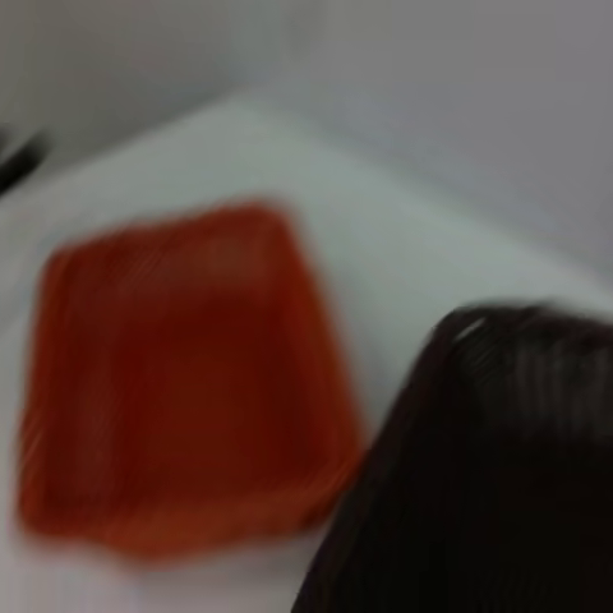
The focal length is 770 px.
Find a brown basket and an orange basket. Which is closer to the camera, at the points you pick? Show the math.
Brown basket: at (540, 474), depth ≈ 49.9 cm
Orange basket: at (176, 376), depth ≈ 61.9 cm
Compare the depths: 49.9 < 61.9
Closer: brown basket
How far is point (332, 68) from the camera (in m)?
0.819
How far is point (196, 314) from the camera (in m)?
0.668
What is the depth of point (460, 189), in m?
0.756
